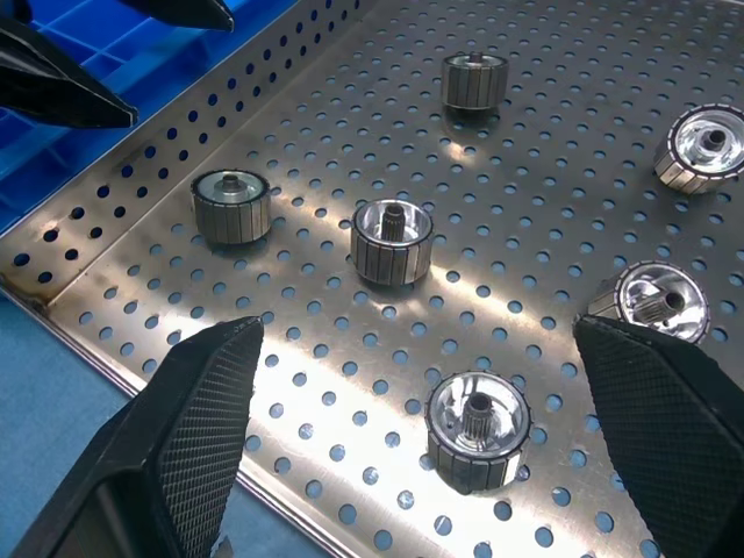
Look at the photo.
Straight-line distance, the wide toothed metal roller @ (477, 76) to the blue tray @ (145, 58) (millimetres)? About 179 mm.
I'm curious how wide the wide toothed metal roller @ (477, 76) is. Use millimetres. Maybe 38 mm.
